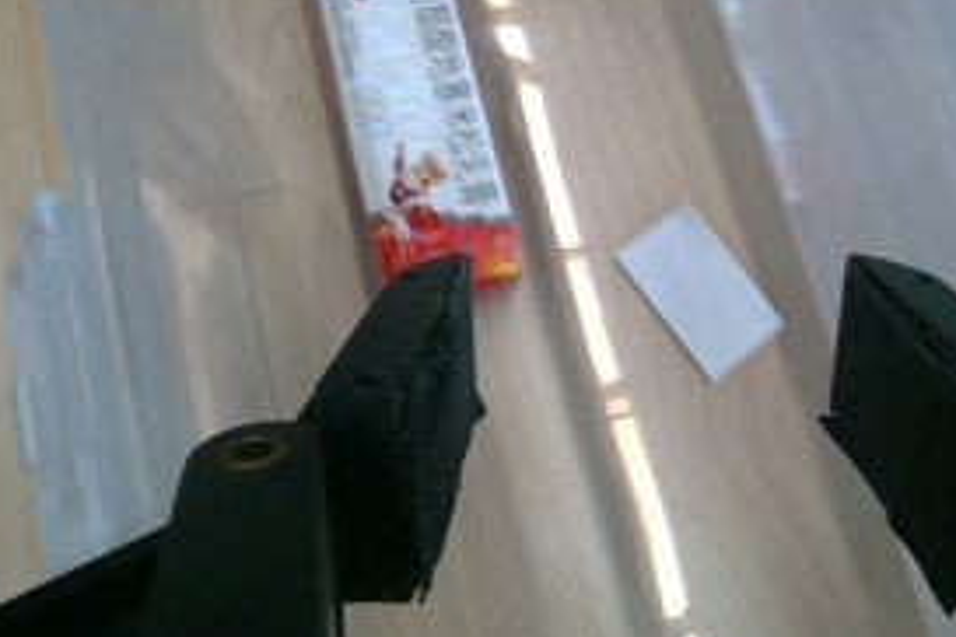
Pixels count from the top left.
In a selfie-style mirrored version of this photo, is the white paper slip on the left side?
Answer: yes
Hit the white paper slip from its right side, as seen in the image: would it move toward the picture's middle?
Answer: yes
